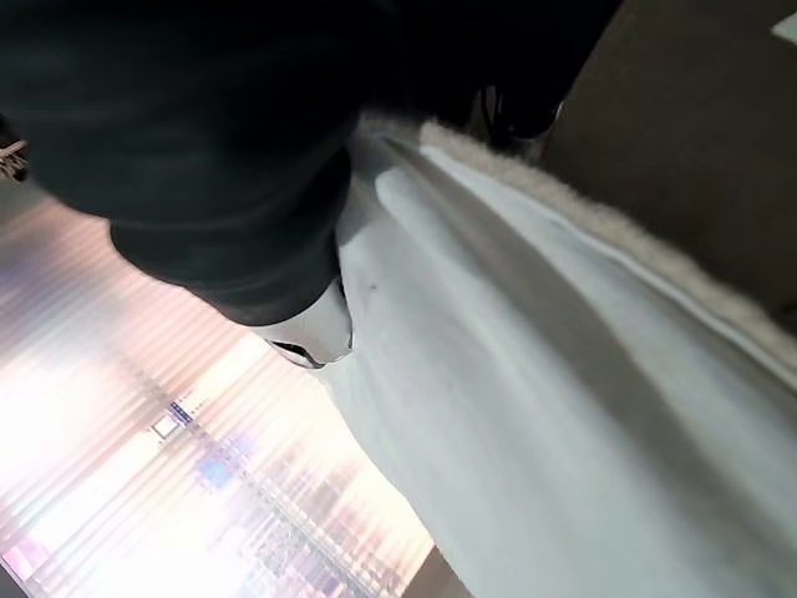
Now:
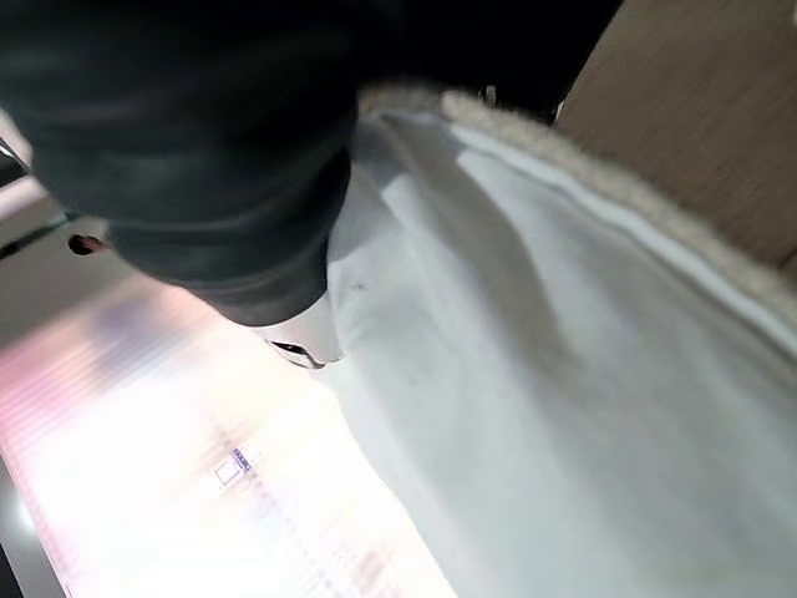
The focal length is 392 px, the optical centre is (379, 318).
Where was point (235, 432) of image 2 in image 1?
[170, 386]
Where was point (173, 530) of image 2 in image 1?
[112, 489]
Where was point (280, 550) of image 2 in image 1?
[232, 495]
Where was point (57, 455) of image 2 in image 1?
out of view
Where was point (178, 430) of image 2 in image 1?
[103, 387]
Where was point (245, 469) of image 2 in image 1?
[186, 421]
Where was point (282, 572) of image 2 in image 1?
[235, 516]
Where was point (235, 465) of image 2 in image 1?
[174, 418]
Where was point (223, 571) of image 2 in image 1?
[173, 523]
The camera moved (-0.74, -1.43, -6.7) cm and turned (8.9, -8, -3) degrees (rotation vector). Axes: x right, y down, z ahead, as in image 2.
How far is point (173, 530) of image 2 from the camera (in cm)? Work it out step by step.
Same point in image 1: (112, 489)
Lens distortion: small
With the camera's turn undone = (112, 489) rotated by (-8.9, 8, 3) degrees = (159, 535)
Parallax in x = 159 - 173 = -14 px
Pixels from centre = 159 - 379 = -220 px
Depth = (focal length × move right - pixels from centre × move ahead) / parallax = (392 × (-0.74) - (-220) × (-6.7)) / (-14) = (-290.08 - 1474) / (-14) = -1764.08 / (-14) = 126.0 cm
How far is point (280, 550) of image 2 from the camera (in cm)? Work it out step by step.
Same point in image 1: (232, 495)
Lens distortion: small
With the camera's turn undone = (232, 495) rotated by (-8.9, 8, 3) degrees = (271, 557)
Parallax in x = 271 - 280 = -9 px, too small to triangulate
Depth by eye ≈ 121.7 cm
